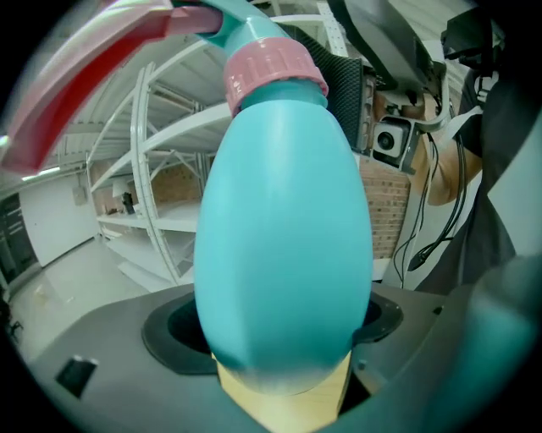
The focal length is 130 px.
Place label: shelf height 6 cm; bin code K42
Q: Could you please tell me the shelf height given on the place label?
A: 6 cm
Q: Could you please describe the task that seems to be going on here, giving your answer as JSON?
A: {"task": "picking up or moving a spray bottle with the gripper"}
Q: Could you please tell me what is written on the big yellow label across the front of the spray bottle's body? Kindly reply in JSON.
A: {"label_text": null, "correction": "The front of the bottle's body is plain, with no yellow label or writing visible on it."}
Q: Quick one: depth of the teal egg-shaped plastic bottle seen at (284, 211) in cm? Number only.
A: 4.9
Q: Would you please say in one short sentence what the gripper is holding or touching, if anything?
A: The gripper appears to be holding a spray bottle.
